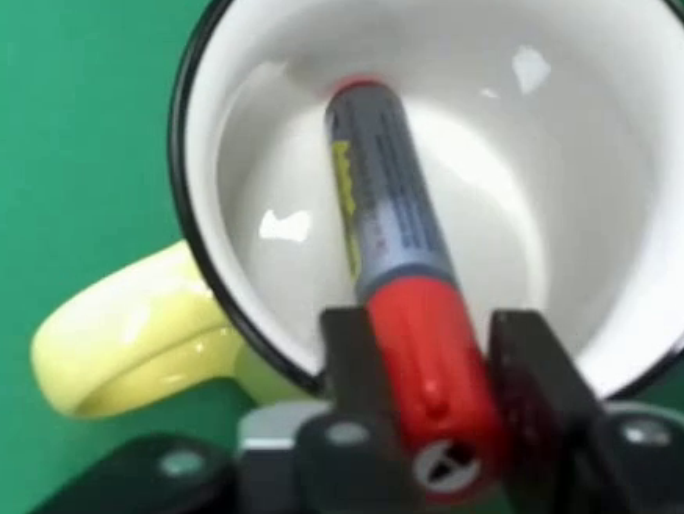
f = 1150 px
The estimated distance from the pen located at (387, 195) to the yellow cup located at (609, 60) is 4.4 cm.
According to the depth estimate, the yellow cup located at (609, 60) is 19.3 cm from the camera.
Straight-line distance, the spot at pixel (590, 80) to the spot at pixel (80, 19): 13.3 cm.
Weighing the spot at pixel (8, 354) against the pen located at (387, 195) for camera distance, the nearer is the pen located at (387, 195).
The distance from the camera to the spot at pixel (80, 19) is 27.4 cm.
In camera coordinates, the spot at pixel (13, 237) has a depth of 26.0 cm.
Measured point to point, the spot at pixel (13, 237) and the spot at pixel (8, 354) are 2.7 cm apart.
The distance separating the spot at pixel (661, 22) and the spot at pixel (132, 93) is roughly 13.2 cm.
